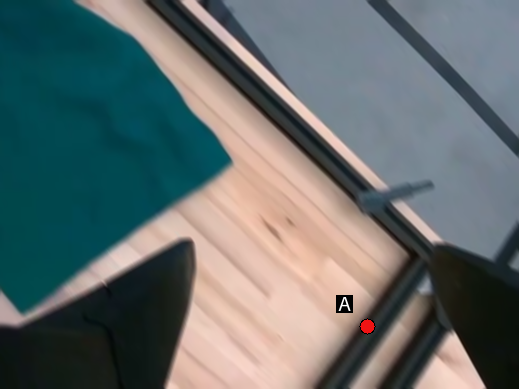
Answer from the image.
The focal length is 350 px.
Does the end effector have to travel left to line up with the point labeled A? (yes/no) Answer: no
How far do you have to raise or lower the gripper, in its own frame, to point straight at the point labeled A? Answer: down: 19.0 cm
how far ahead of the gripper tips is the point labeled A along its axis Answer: 19.0 cm
